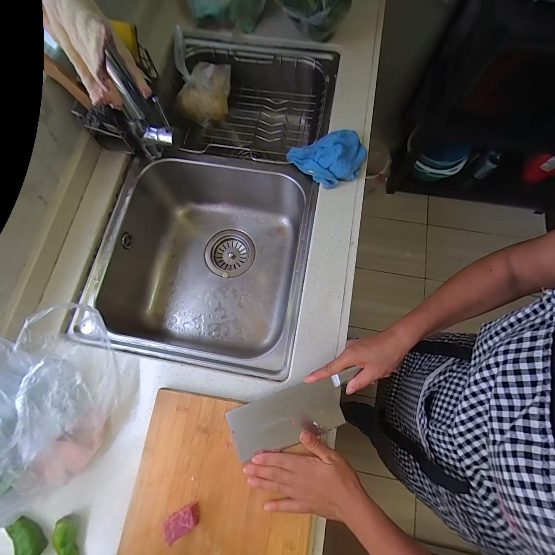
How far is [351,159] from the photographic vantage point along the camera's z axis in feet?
1.90

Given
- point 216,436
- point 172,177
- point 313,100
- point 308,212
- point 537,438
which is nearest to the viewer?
point 537,438

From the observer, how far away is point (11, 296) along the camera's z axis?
0.48 metres

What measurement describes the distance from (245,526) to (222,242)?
628 mm

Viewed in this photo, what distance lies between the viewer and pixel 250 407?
43.4 cm

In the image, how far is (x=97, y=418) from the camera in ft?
1.39

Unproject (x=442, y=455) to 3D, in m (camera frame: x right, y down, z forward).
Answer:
(0.233, 0.252, 0.382)

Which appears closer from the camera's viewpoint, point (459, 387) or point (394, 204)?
point (459, 387)

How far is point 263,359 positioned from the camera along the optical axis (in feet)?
1.67

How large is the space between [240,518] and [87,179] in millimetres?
709

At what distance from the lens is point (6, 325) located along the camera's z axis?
48.2cm

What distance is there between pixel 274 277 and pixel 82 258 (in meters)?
0.44

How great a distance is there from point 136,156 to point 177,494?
700 millimetres

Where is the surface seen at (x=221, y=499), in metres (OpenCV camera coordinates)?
(-0.086, 0.343, 0.416)

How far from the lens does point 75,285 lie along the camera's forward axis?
1.786 feet

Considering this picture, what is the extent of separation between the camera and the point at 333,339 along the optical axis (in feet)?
1.61

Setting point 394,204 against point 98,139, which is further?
point 394,204

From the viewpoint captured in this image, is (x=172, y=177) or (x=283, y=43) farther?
(x=283, y=43)

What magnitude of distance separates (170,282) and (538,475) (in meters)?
0.75

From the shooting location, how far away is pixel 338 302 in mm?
507

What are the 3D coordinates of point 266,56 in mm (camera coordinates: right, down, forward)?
(-33, -666, 814)

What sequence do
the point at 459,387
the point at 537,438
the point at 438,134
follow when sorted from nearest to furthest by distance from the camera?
the point at 537,438 → the point at 459,387 → the point at 438,134

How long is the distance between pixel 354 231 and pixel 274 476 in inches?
17.51
